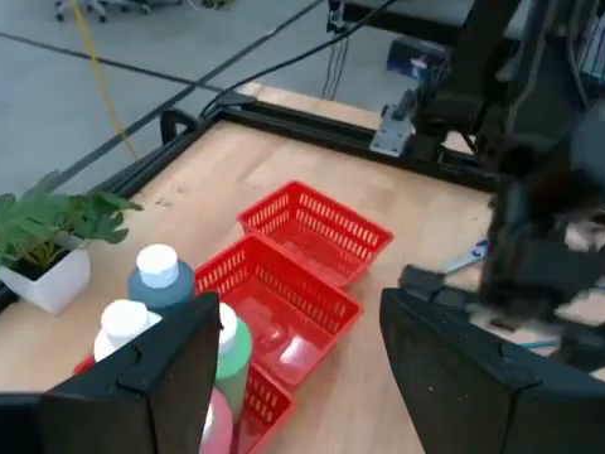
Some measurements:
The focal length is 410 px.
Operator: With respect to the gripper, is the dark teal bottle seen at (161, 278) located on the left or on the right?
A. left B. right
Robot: A
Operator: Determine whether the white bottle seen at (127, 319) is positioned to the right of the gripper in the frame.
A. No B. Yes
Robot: A
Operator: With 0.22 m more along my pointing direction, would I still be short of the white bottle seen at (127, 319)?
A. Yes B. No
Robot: B
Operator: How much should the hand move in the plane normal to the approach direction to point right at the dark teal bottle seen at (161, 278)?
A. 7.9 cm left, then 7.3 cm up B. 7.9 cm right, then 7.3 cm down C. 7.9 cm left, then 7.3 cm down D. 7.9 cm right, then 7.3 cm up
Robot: C
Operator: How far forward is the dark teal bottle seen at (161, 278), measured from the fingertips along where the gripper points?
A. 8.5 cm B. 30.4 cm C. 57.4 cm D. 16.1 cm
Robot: D
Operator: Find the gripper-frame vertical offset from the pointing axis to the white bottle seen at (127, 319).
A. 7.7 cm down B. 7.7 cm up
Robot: A
